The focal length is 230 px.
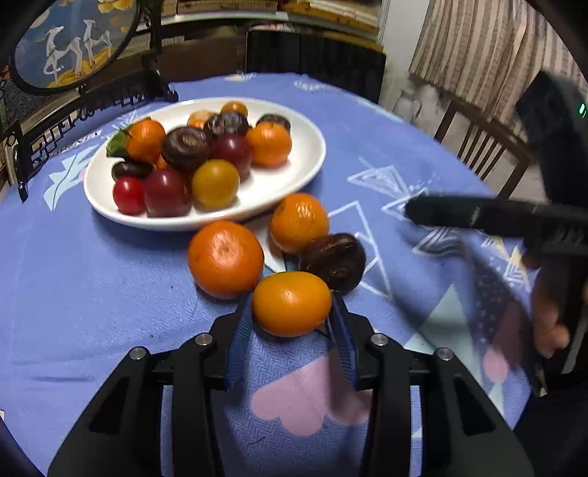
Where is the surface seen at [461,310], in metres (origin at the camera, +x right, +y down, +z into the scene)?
(0.137, 0.055, 0.138)

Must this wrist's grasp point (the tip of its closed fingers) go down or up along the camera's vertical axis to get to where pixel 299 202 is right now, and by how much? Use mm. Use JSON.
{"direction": "up", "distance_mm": 60}

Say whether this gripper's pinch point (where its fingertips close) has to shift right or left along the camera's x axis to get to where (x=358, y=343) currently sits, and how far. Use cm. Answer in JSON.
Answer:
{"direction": "right", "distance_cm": 2.5}

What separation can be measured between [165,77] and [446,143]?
165.3 cm

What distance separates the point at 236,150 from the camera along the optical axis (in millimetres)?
172

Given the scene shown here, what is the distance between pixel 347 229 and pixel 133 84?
0.54 meters

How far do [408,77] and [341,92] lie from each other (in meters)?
1.19

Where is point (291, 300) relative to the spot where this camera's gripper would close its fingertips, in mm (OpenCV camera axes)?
(0, -8, -28)

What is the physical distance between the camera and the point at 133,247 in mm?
146

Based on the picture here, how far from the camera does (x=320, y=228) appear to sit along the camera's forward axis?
0.14 metres

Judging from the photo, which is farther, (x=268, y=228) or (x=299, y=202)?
(x=268, y=228)

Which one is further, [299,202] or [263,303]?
[299,202]

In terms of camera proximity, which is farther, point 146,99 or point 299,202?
point 146,99

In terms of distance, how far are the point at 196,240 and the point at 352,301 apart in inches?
4.15

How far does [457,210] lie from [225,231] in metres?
0.13

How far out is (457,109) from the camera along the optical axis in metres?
0.51

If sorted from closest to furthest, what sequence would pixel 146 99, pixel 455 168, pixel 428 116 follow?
pixel 455 168 < pixel 146 99 < pixel 428 116

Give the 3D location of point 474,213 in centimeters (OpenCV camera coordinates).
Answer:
(9.3, -1.4, 8.6)

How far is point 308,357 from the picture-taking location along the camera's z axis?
11.7 cm

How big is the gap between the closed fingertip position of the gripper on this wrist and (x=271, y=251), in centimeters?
4.4

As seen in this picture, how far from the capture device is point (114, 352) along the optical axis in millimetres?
96

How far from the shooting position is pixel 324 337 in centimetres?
12.5

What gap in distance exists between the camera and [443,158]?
31.4 cm

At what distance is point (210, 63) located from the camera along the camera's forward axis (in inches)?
33.22

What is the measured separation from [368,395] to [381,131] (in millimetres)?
384

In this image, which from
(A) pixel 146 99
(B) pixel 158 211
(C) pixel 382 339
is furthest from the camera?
(A) pixel 146 99

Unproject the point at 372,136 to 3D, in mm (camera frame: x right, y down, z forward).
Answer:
(132, -171, 321)
